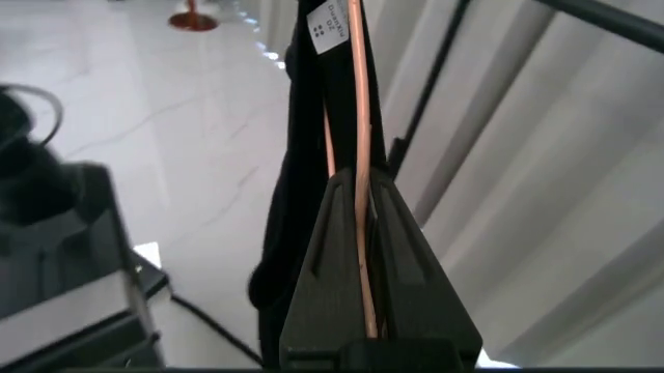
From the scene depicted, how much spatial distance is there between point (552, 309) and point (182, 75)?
228.8cm

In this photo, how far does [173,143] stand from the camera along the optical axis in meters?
1.71

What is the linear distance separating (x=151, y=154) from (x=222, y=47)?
1.21 m

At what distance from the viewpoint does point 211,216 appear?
1.43 metres

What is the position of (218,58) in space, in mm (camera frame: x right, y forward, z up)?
(-777, 2360, 903)

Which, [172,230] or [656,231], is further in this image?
[172,230]

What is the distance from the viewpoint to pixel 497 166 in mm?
1091

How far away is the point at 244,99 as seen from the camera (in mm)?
2040

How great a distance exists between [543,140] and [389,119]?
68.9 centimetres

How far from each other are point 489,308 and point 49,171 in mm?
1356

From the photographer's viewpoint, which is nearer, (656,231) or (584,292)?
(656,231)

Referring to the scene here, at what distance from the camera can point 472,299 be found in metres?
1.30

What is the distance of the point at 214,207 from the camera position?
1465 millimetres

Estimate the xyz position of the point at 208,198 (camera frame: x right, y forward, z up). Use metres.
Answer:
(-0.536, 1.493, -0.054)

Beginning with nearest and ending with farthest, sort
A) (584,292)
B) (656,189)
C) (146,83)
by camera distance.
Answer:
1. (656,189)
2. (584,292)
3. (146,83)

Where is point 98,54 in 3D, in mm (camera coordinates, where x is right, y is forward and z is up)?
(-1562, 2252, 896)

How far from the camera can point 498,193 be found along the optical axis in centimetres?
111.5

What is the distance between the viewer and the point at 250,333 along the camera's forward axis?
43.89 inches

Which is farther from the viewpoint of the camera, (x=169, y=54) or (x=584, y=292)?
(x=169, y=54)

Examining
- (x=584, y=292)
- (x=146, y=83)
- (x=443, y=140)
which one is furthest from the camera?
(x=146, y=83)

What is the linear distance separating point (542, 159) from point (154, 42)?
8.480 feet

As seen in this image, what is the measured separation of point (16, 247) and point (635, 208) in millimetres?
1150

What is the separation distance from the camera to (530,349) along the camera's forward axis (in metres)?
1.15
